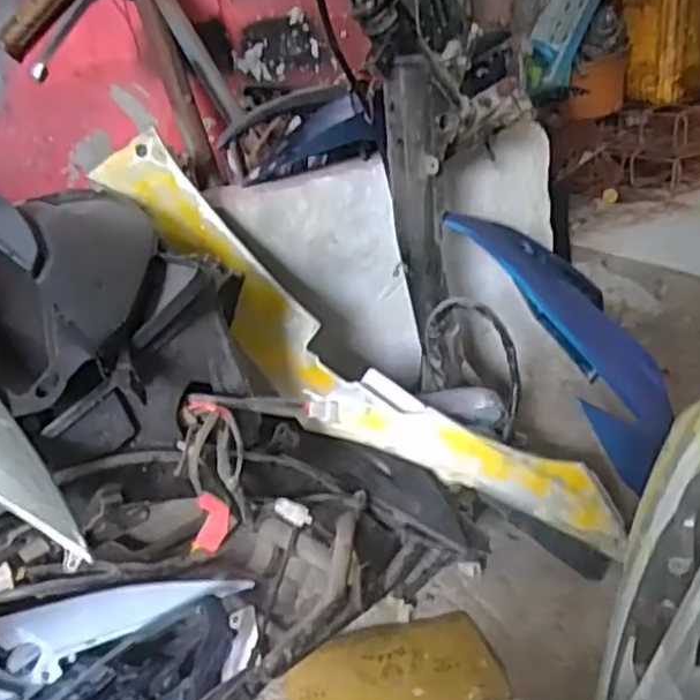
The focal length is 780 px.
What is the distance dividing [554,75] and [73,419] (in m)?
1.70

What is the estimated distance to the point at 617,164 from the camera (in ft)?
6.75

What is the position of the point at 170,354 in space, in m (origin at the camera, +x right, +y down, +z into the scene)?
(-0.157, 0.004, 0.686)

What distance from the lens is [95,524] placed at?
0.63 m

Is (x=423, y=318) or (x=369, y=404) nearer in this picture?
(x=369, y=404)

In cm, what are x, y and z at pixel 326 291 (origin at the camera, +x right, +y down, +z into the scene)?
(-3.5, -8.9, 118.2)

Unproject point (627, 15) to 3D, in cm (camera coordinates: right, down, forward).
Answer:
(72.1, -86.7, 201.1)

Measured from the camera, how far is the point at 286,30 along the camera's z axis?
1765 mm

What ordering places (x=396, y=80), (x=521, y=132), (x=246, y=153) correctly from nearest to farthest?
1. (x=396, y=80)
2. (x=521, y=132)
3. (x=246, y=153)

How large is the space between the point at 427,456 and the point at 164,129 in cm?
102.5

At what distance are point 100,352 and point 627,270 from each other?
1337mm

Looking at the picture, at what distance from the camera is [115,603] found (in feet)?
3.02

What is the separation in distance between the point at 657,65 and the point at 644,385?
1.43 metres

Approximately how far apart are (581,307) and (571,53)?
3.955 ft

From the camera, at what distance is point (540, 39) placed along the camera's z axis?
6.438 ft

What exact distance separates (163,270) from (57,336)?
0.549ft

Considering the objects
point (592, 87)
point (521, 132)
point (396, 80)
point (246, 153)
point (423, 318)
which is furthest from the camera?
point (592, 87)

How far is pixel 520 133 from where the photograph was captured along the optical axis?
125.3cm

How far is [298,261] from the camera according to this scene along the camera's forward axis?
1120mm

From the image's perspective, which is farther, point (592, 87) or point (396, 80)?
point (592, 87)

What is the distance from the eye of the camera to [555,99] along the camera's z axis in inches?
78.60

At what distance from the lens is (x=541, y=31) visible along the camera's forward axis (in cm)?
197.3

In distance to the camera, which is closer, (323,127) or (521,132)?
(323,127)
